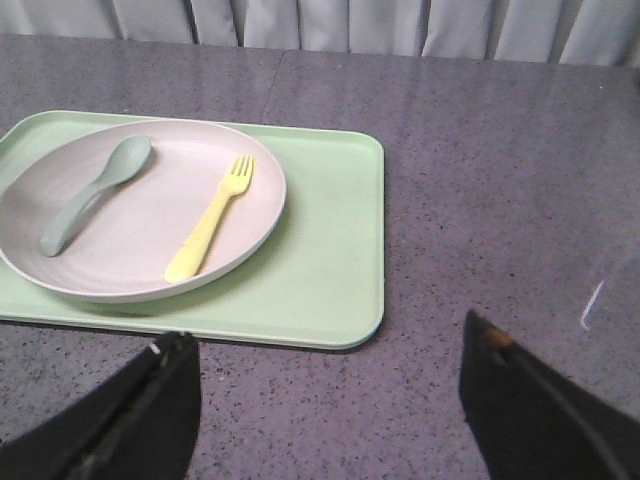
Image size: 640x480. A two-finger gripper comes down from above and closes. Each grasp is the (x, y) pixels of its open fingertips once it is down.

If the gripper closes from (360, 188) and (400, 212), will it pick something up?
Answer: No

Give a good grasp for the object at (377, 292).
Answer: [[363, 220], [394, 222]]

